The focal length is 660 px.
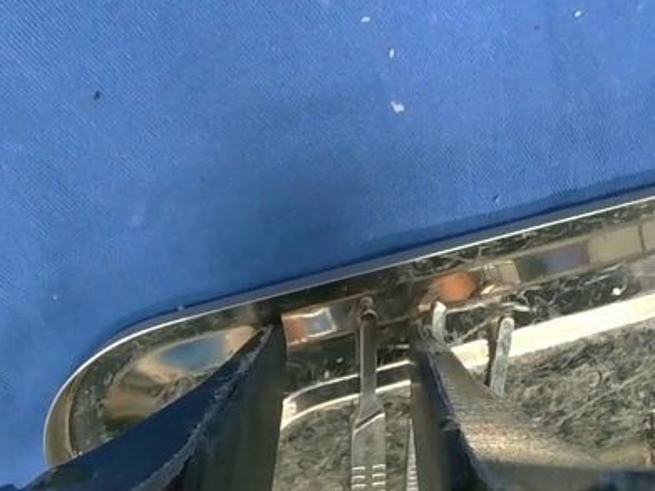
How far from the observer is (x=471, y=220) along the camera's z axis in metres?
0.140

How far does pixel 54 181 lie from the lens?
5.12 inches

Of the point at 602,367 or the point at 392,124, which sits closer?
the point at 392,124

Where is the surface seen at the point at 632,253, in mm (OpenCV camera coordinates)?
(72, 2, 149)

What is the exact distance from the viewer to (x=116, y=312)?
14.3 centimetres

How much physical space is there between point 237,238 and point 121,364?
0.128 ft

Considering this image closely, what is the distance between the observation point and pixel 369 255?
14.2cm

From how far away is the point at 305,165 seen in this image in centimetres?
13.2

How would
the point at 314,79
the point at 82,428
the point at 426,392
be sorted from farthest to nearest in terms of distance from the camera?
the point at 82,428 → the point at 314,79 → the point at 426,392

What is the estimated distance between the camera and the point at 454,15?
121 millimetres

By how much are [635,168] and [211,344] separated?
0.332ft

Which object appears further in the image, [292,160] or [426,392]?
[292,160]

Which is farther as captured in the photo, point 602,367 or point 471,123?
point 602,367

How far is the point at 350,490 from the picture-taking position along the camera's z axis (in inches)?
6.86

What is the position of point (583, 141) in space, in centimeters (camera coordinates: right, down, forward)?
(5.5, -2.2, 13.4)

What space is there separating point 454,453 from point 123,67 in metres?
0.089

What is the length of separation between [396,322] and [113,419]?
6.8 cm

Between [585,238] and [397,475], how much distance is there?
0.079m

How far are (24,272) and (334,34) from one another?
79 mm

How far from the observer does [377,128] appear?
129 mm

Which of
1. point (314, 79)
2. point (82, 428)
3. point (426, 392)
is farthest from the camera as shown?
point (82, 428)

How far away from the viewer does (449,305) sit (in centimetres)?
15.2

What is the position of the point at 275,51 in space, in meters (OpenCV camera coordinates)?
(-0.010, -0.036, 0.122)
